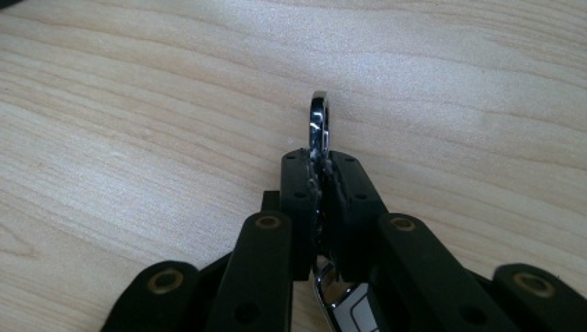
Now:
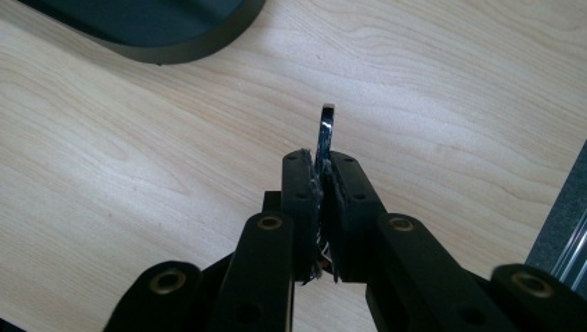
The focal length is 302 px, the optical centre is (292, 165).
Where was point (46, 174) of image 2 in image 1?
out of view
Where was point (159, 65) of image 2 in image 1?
out of view
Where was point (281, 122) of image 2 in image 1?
[188, 104]
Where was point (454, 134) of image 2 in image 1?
[514, 89]
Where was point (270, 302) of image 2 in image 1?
on the gripper
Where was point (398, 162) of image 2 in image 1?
[413, 153]
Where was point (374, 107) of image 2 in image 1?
[358, 55]
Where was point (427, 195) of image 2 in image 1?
[473, 209]
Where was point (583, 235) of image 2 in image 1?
out of view
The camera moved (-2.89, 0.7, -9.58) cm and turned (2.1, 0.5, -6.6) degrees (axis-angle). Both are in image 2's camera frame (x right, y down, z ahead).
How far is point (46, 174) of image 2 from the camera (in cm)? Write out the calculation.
In image 1: out of view, so can't triangulate
Estimated depth: about 20.5 cm
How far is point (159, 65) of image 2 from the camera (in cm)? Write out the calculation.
In image 1: out of view, so can't triangulate
Estimated depth: about 20.6 cm
